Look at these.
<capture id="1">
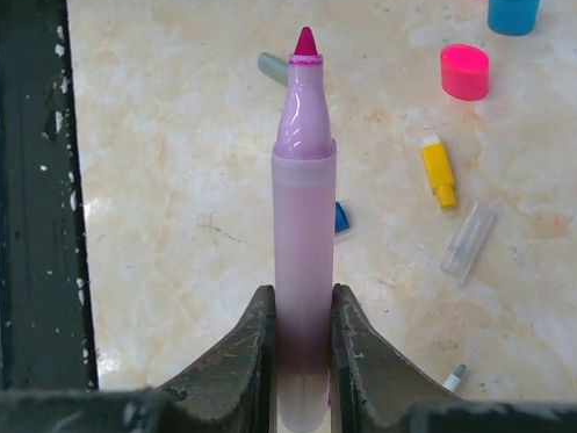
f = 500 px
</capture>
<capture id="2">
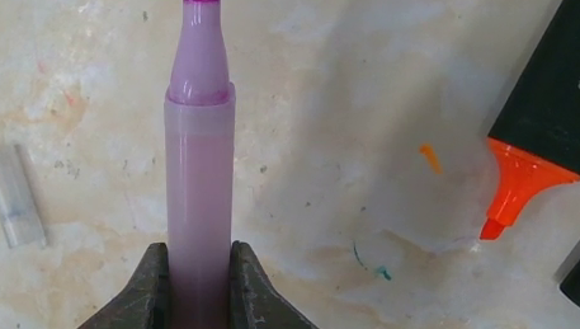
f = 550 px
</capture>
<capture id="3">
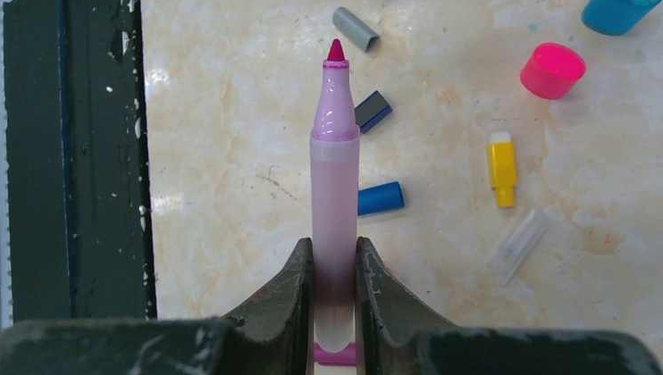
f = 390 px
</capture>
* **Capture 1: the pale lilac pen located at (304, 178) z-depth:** 4.2 in
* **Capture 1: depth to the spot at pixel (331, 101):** 12.1 in
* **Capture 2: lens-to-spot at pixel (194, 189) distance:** 4.3 in
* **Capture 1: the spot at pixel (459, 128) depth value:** 10.9 in
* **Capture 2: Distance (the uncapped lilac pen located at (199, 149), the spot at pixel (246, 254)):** 1.3 in
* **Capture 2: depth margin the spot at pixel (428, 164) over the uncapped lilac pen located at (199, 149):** 2.9 in
